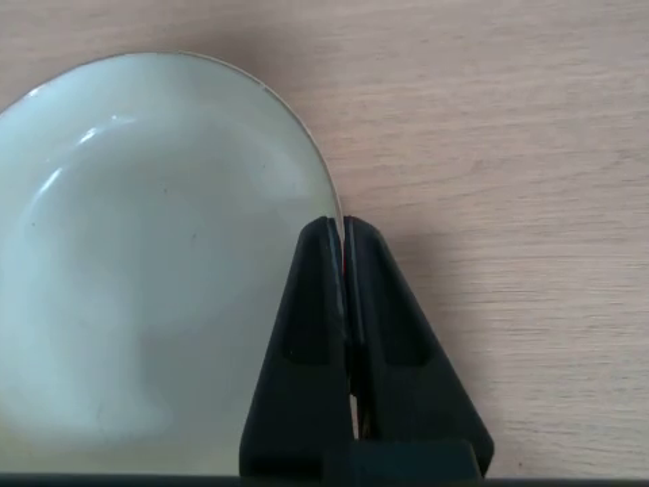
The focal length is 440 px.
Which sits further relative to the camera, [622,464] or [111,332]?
[111,332]

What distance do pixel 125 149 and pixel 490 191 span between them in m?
0.124

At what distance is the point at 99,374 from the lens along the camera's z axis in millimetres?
148

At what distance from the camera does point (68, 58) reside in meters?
0.169

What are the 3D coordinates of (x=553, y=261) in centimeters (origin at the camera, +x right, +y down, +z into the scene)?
(6.5, 0.5, 12.7)

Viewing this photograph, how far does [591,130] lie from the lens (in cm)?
13.8

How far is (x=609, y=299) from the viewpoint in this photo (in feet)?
0.403

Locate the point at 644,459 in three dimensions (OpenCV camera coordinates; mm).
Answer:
(79, 53, 111)

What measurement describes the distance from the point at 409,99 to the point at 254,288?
82mm

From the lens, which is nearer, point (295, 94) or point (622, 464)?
point (622, 464)

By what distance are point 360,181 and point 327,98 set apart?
33mm

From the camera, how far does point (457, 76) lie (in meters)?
0.148

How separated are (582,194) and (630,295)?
0.102 feet

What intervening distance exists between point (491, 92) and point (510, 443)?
0.105m

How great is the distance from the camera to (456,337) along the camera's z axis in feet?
0.407

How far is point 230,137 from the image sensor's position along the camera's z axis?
0.150 meters

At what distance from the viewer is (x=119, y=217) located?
0.516ft

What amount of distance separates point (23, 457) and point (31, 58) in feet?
0.487

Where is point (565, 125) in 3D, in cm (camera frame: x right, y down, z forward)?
(7.5, -3.7, 13.9)

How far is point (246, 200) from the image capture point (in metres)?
0.151
